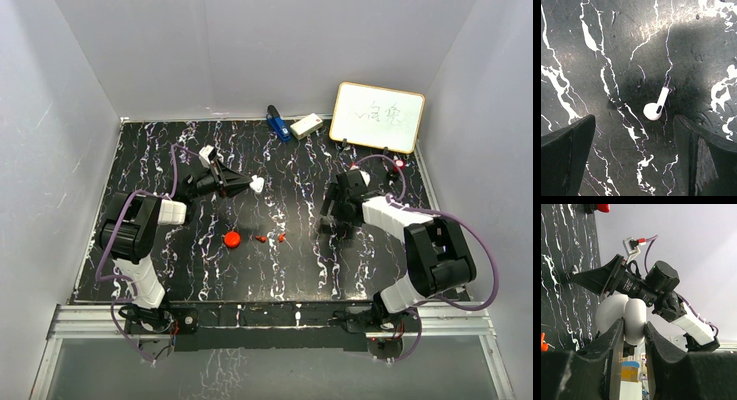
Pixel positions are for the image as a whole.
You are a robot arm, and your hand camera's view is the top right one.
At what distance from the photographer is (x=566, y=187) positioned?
90 millimetres

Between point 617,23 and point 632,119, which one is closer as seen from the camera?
point 617,23

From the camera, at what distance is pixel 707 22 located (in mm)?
121

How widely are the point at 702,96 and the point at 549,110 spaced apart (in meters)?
0.16

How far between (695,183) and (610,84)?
0.353 feet

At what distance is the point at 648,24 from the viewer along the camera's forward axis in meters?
0.13

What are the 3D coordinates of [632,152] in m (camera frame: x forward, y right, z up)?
(0.177, -0.007, -0.061)

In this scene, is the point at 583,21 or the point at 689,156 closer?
the point at 689,156

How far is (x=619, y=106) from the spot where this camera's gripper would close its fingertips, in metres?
0.02

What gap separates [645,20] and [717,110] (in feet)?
0.33

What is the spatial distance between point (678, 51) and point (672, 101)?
4.4cm

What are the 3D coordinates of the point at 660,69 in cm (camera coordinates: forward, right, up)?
(14.0, 1.8, 2.4)

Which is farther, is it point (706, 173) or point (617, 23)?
point (617, 23)

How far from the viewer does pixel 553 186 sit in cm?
7.7

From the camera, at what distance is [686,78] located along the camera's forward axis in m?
0.14

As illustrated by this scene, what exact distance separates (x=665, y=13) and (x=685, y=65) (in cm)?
4.4

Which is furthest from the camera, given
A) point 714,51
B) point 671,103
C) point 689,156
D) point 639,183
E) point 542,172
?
point 639,183

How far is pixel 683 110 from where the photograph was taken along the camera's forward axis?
0.487 feet

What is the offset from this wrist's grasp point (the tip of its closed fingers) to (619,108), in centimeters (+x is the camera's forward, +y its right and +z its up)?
(1.2, -1.5, 0.8)

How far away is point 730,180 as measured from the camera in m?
0.06

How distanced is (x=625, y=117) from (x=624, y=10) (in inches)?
3.80

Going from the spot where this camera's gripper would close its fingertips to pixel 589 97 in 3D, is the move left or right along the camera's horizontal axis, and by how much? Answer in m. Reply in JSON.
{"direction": "left", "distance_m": 0.046}

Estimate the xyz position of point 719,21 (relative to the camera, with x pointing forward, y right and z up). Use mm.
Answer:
(119, 61, 57)

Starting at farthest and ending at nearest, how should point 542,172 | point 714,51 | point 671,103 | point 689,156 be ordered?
point 671,103 > point 714,51 > point 689,156 > point 542,172

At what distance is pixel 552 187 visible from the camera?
76mm

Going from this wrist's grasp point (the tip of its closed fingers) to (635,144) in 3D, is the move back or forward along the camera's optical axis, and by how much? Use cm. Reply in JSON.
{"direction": "forward", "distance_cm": 2.3}

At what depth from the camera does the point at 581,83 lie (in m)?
0.16
